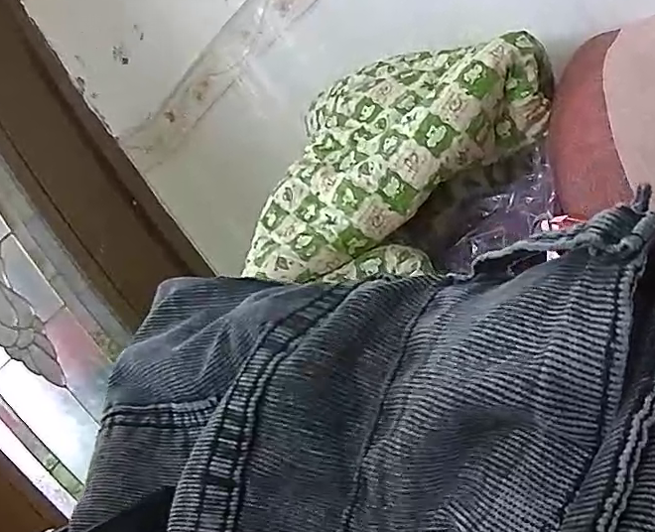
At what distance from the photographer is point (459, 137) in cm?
64.6

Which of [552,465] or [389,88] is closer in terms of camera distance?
[552,465]

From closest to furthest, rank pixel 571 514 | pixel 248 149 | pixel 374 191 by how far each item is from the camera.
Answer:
pixel 571 514
pixel 374 191
pixel 248 149

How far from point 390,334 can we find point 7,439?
3.502 feet

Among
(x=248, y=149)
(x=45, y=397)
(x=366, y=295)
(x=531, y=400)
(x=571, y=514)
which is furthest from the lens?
(x=248, y=149)

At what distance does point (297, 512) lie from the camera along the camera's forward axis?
141 mm

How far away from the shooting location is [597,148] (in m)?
0.557

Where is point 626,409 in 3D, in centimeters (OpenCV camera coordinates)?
(5.0, 2.3, 9.1)

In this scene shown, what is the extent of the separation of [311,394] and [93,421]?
1083 millimetres

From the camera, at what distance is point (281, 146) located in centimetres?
118.0

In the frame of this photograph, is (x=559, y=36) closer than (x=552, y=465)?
No

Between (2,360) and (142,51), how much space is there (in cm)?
68.2

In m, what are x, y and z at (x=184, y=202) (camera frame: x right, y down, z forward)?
(-0.333, -0.151, 1.375)

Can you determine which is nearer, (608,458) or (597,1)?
(608,458)

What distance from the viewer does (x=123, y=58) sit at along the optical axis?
1.299 m

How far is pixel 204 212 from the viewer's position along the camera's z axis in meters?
1.395

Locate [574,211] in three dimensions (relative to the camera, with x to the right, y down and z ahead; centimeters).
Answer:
(24.8, -6.1, 59.1)

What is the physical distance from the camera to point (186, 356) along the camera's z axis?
20.0 centimetres

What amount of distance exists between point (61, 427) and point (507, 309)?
3.677ft

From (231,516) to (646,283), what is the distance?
0.364ft

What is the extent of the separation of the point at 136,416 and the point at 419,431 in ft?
0.378

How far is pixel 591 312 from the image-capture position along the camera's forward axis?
10.4cm

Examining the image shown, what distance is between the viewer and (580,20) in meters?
0.744
